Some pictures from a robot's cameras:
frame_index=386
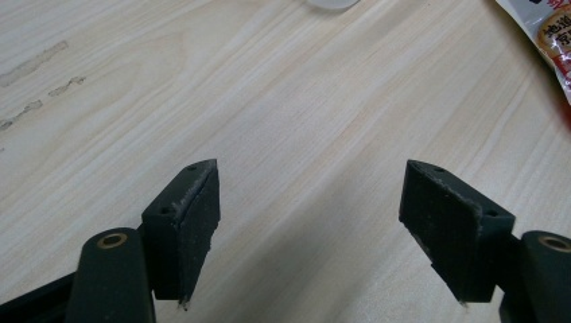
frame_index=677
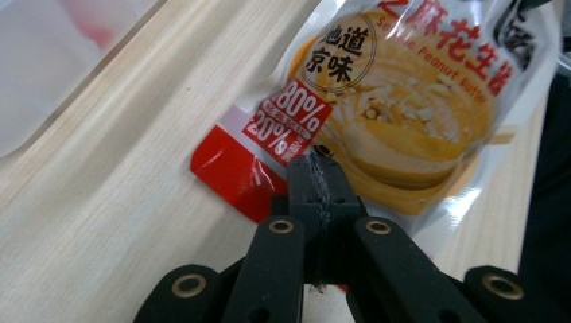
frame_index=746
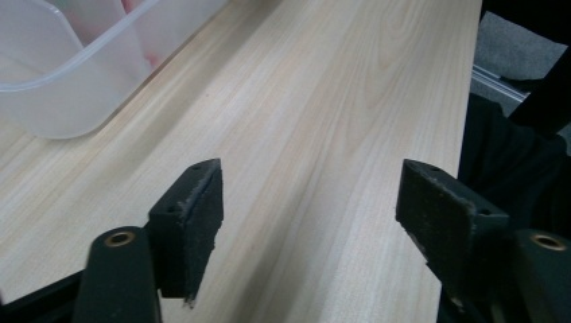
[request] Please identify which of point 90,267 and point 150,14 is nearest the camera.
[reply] point 90,267
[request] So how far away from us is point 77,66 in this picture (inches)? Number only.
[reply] 4.4
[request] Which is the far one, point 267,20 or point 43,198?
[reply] point 267,20
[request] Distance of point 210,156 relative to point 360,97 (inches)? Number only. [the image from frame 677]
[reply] 2.5
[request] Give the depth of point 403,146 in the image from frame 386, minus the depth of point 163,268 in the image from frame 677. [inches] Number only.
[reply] 2.1
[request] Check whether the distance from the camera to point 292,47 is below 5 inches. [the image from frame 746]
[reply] No
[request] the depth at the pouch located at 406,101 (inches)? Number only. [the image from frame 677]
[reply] 4.4
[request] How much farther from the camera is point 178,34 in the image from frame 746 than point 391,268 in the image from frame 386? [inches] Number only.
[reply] 1.7
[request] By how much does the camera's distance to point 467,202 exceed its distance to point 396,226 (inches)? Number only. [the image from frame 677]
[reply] 2.4
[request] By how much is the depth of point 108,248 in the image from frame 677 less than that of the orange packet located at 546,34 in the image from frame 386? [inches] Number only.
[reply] 3.0
